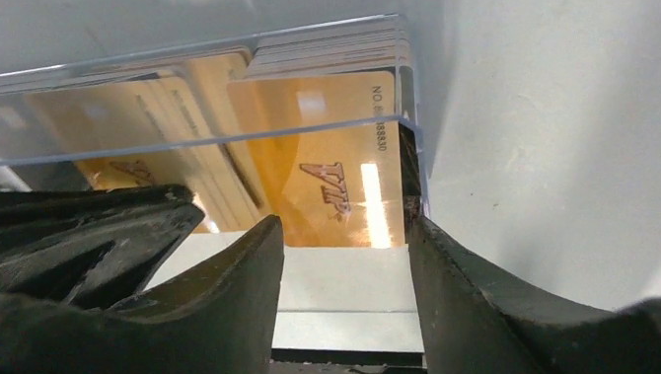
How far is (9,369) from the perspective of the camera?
0.116 ft

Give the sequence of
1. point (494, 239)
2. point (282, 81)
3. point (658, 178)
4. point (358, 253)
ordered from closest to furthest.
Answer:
point (282, 81) → point (658, 178) → point (494, 239) → point (358, 253)

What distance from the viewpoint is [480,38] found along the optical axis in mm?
146

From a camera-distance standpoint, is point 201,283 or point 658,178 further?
point 658,178

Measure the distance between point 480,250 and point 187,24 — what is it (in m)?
0.18

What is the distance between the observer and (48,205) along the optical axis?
15.9 centimetres

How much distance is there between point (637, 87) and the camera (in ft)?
0.49

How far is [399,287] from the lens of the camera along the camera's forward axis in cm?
27.4

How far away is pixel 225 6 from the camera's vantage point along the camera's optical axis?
0.493 ft

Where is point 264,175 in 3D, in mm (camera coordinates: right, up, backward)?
(-25, 5, -163)

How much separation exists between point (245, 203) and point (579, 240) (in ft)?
0.56

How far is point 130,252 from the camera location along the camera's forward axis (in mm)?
164

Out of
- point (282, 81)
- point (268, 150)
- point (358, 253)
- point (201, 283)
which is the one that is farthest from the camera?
point (358, 253)

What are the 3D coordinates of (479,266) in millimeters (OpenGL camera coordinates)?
(34, -18, -96)

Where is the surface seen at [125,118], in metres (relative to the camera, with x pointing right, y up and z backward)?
(-0.077, 0.026, -0.162)

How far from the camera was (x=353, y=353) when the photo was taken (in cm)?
35.5

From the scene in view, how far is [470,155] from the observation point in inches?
7.29

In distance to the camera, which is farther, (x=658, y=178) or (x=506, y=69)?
(x=658, y=178)

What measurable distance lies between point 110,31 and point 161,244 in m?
0.09

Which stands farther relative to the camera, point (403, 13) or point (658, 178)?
point (658, 178)

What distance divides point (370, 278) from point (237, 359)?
0.613ft

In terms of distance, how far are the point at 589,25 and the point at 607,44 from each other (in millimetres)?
11

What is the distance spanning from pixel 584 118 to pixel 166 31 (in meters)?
0.17
